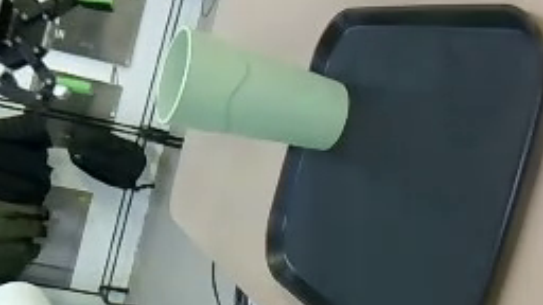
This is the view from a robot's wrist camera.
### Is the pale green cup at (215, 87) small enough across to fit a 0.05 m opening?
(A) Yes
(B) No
B

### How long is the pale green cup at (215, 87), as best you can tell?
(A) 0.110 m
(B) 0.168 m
B

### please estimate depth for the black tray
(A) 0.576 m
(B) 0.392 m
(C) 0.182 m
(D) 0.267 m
A

